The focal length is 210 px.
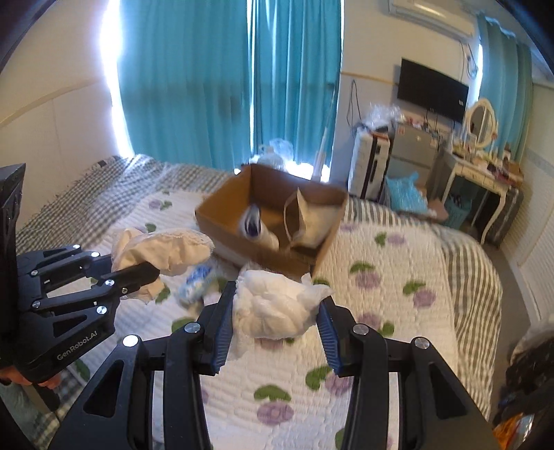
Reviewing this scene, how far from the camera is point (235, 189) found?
434mm

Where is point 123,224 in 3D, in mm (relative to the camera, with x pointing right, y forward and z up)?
(-391, 445, 20)

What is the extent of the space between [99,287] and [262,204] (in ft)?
1.40

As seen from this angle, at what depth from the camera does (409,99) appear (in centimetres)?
137.5

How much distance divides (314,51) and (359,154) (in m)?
1.18

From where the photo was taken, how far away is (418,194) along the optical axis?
126.0 centimetres

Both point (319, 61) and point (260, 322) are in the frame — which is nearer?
point (260, 322)

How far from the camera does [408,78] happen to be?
1.24 metres

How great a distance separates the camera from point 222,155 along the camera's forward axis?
6.072 ft

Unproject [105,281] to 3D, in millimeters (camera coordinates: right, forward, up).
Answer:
(-117, 109, -34)

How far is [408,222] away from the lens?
0.51 metres

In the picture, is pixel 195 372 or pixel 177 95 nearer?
pixel 195 372

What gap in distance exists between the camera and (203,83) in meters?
1.28

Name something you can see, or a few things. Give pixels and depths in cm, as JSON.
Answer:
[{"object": "bed", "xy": [399, 249], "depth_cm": 39.4}, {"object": "cardboard box", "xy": [224, 204], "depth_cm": 41.8}]

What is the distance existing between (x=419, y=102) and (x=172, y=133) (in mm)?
2079

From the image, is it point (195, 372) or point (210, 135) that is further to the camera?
point (210, 135)

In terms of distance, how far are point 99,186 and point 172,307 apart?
0.76 meters

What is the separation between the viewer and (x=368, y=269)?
0.38 metres
